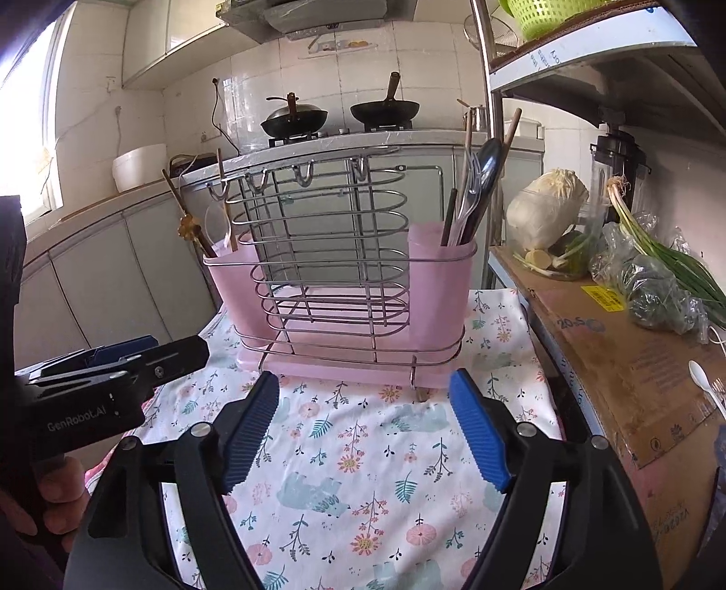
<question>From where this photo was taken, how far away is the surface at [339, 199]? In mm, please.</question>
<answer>Roughly 1022 millimeters from the viewpoint.</answer>
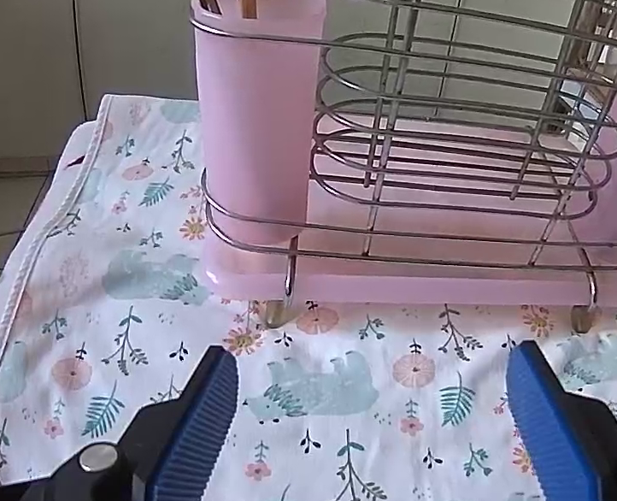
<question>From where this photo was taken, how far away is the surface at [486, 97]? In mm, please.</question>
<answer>Roughly 1134 millimeters from the viewpoint.</answer>
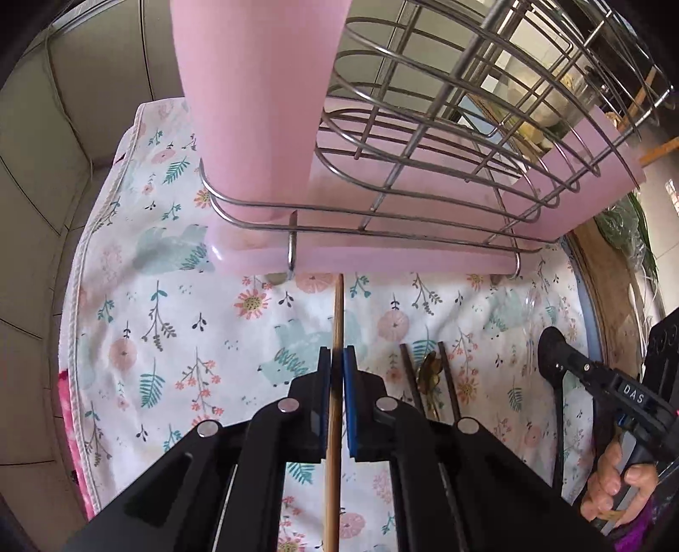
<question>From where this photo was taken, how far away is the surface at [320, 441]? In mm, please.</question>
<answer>Roughly 70 millimeters from the viewpoint.</answer>
